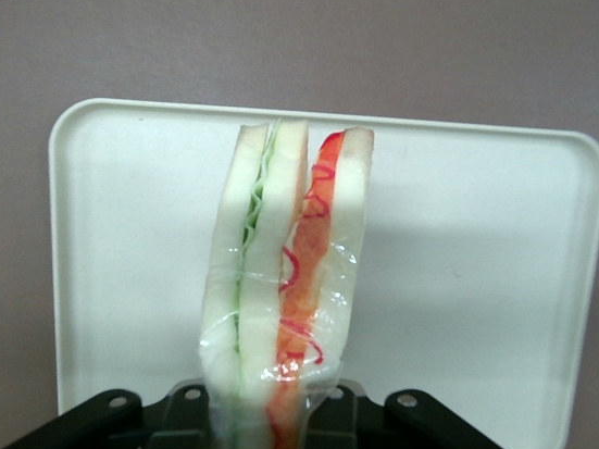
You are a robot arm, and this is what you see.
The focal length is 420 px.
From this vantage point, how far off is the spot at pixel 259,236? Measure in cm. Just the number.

13.6

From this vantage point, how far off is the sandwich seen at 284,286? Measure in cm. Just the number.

13.2

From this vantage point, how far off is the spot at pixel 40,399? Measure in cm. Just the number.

30.3

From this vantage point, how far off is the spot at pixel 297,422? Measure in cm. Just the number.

11.9

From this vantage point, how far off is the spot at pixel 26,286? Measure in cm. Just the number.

29.1

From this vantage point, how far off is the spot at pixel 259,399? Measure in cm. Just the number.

12.0

